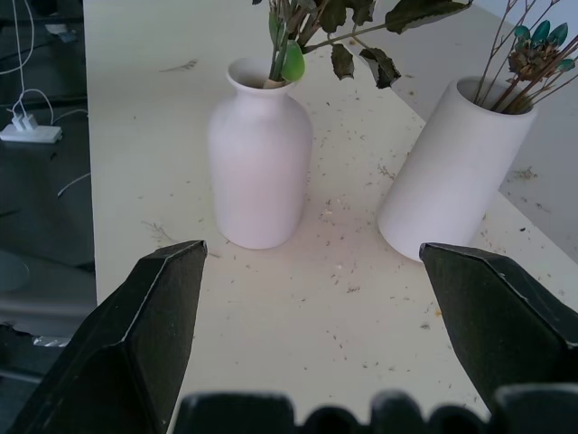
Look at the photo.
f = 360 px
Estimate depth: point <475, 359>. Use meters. The camera is 0.08 m from point <475, 359>.
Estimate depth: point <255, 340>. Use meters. The camera is 0.26 m from point <255, 340>.
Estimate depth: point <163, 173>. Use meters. The camera is 0.36 m from point <163, 173>.
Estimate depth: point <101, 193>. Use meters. The camera is 0.33 m from point <101, 193>.
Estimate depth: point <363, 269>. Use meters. The camera is 0.31 m from point <363, 269>.
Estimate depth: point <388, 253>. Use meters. The camera is 0.32 m from point <388, 253>.
